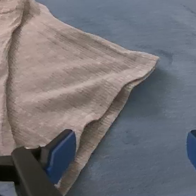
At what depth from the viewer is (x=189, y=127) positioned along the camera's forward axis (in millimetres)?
201

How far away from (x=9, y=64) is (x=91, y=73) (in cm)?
8.7

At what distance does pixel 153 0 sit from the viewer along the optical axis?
265 mm

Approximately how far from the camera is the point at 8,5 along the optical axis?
0.292 metres

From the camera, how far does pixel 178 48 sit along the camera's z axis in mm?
235

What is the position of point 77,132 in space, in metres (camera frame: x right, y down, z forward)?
(-0.016, 0.026, 0.196)

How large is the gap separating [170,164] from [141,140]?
2.9cm

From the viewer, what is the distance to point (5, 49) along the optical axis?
0.251 metres

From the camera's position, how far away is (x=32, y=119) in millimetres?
213

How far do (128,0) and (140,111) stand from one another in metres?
0.131

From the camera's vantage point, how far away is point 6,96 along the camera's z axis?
0.752ft

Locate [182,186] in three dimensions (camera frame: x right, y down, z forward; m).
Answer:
(0.062, 0.068, 0.180)

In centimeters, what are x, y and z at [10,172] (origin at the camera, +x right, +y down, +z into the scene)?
(-3.3, 2.8, 9.0)

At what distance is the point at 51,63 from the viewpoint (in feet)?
0.772

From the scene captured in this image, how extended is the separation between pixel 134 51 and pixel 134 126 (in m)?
0.067

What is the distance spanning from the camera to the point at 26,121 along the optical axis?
0.214 metres

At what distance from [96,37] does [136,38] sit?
3.9cm
